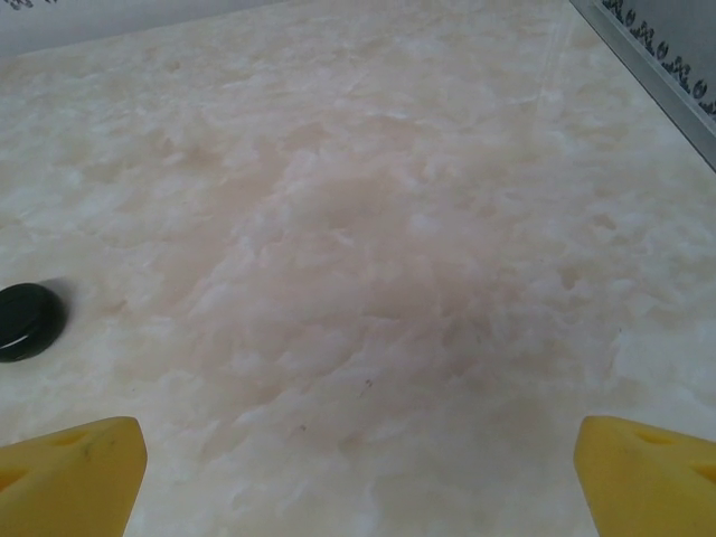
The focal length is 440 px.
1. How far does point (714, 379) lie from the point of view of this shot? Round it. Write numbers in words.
eight inches
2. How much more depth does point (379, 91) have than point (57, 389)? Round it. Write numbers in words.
four inches
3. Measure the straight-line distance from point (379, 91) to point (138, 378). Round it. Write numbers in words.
eleven inches
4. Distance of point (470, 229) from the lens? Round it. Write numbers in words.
eleven inches
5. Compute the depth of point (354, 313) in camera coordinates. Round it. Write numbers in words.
ten inches
